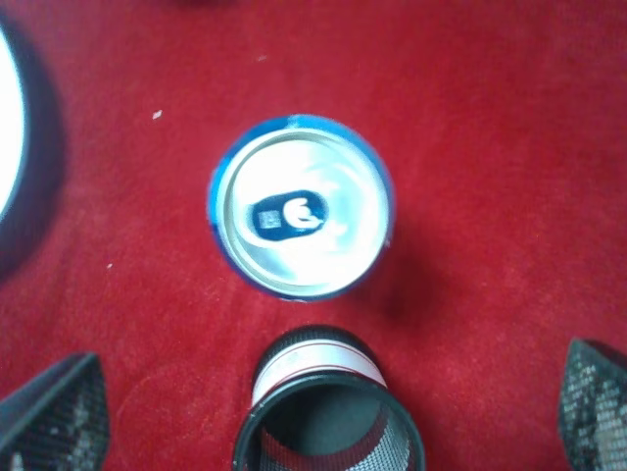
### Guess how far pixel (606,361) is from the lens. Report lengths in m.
0.096

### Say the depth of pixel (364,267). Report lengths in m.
0.199

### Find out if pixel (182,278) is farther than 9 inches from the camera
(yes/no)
Yes.

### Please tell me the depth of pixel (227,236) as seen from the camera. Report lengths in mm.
195

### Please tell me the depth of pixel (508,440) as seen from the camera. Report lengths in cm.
38.3

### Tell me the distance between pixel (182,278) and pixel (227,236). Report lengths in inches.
6.8

